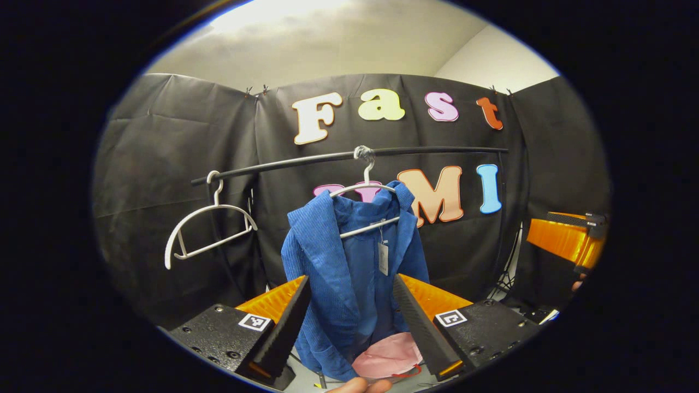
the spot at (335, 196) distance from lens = 11.7 in
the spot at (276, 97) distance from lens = 32.3 in
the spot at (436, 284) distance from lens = 28.9 in
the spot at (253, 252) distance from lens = 29.0 in
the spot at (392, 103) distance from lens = 28.8 in
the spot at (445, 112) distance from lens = 27.6 in
